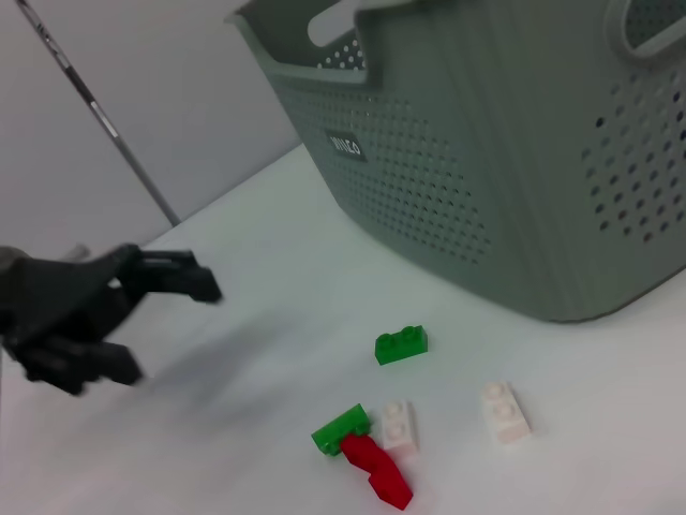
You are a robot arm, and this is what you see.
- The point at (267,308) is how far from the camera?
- I'd say 52.8 cm.
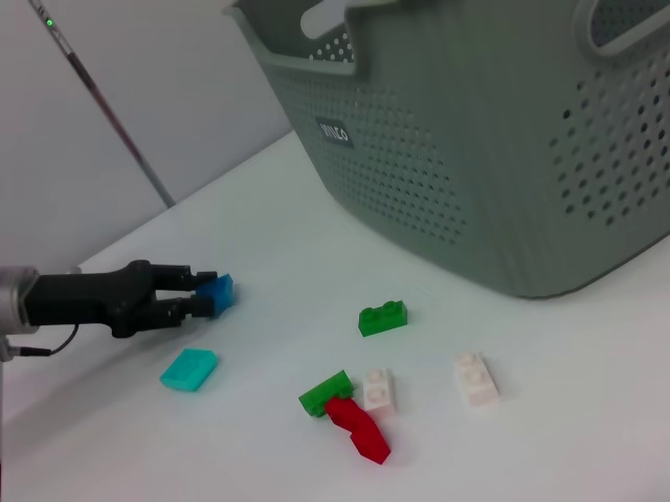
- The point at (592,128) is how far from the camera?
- I'd say 31.8 cm.
